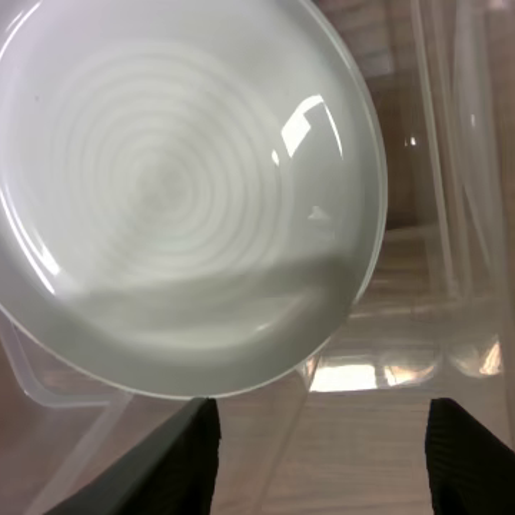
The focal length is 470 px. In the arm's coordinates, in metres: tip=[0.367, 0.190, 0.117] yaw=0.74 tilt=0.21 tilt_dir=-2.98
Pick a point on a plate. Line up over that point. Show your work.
Plate: at (155, 142)
Where the gripper would land: (360, 263)
Error right in the picture: about -0.091 m
Error up in the picture: about 0.048 m
Picture right, in the arm's axes = (cos(yaw), sin(yaw)) = (cos(0.74), sin(0.74)) = (0.738, 0.674)
Picture up, in the arm's axes = (-sin(yaw), cos(yaw)) = (-0.674, 0.738)
Move = error right * picture right + error up * picture up = -0.091 * (0.738, 0.674) + 0.048 * (-0.674, 0.738) = (-0.100, -0.026) m
Goal = tip + move = (0.367, 0.190) + (-0.100, -0.026) = (0.267, 0.164) m
Length of the move = sqrt((-0.100)^2 + (-0.026)^2) = 0.103 m
Lined up to begin with (within 0.02 m)? 0.103 >= 0.02, so no
